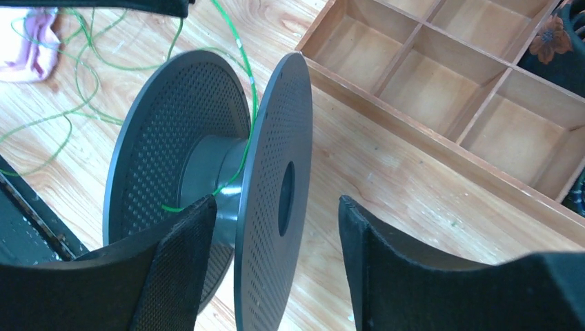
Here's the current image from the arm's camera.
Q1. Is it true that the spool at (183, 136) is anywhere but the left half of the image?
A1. no

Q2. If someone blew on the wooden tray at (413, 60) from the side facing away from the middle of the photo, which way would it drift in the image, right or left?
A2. left

